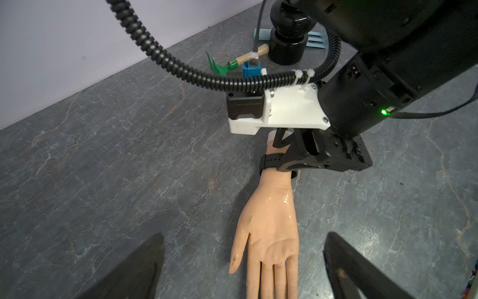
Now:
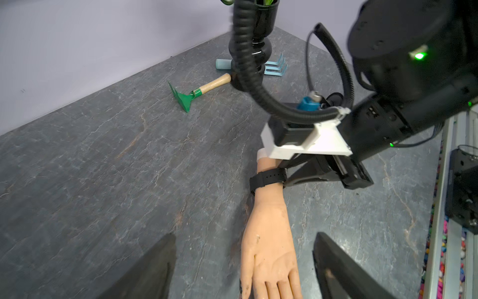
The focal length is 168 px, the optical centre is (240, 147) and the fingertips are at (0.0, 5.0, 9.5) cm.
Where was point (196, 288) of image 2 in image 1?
[225, 246]
